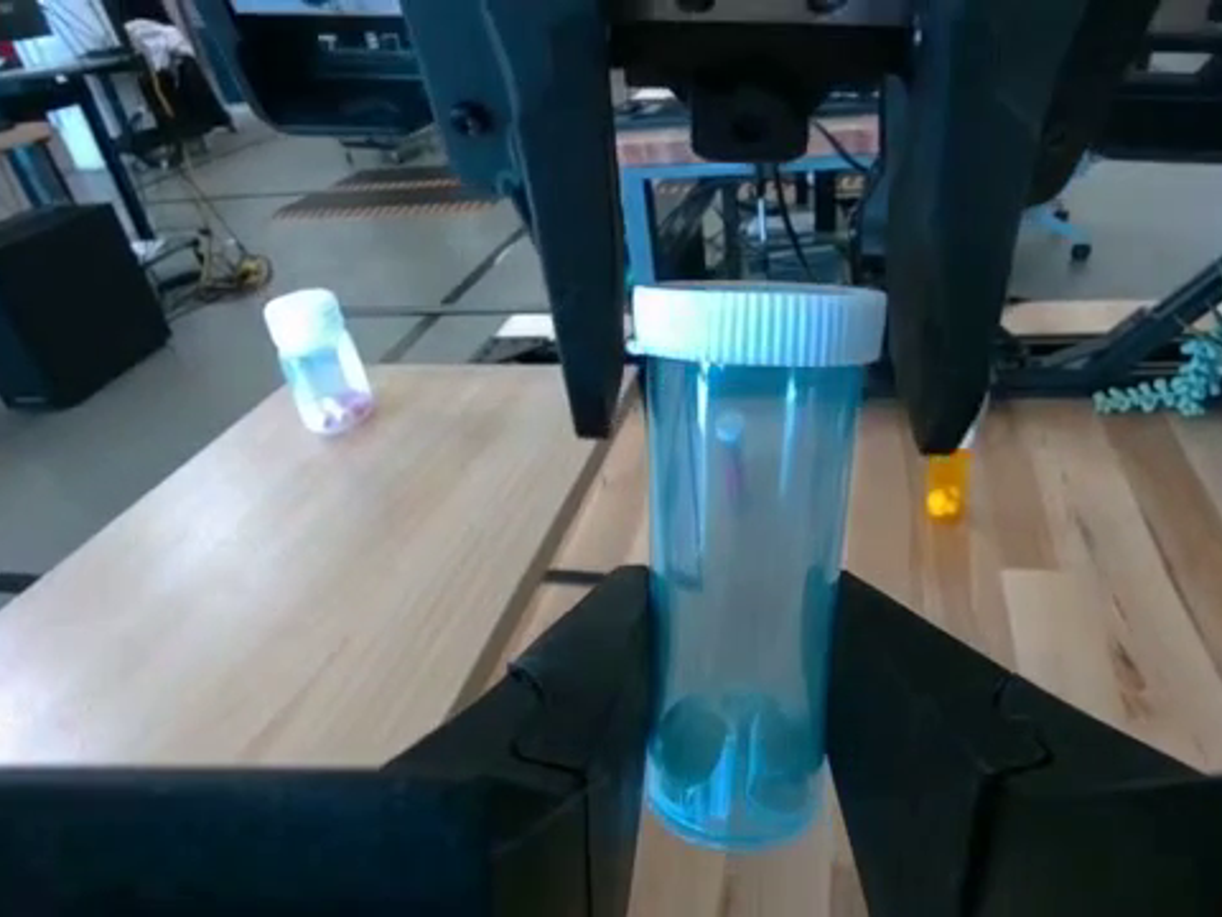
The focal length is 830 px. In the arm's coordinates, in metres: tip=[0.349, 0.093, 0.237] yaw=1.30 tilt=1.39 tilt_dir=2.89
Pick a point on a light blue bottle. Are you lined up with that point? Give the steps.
Light blue bottle: at (729, 561)
Where the gripper would land if lowered vertically: (746, 609)
Error right in the picture ≈ -0.002 m
Error up in the picture ≈ -0.012 m (as if seen from straight overhead; perspective puts the point's pixel above the landing spot)
Picture right, in the arm's axes = (cos(yaw), sin(yaw)) = (cos(1.30), sin(1.30)) = (0.267, 0.964)
Picture up, in the arm's axes = (-sin(yaw), cos(yaw)) = (-0.964, 0.267)
Move = error right · picture right + error up · picture up = -0.002 · (0.267, 0.964) + (-0.012) · (-0.964, 0.267) = (0.011, -0.005) m
New position = tip + move = (0.349, 0.093) + (0.011, -0.005) = (0.360, 0.088) m
Length of the move = √(0.011² + (-0.005)²) = 0.012 m
Lined up (within 0.02 m)? 0.012 < 0.02, so yes
